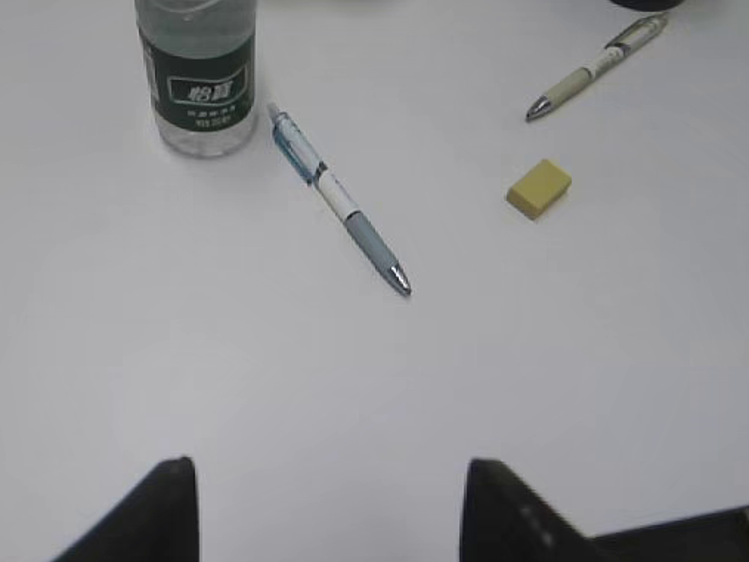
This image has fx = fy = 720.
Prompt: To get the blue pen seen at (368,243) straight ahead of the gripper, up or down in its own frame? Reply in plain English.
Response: Go down.

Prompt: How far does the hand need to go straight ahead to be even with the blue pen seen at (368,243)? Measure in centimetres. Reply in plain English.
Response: Around 28.4 cm to go.

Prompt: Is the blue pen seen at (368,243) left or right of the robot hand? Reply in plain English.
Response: Easy: right.

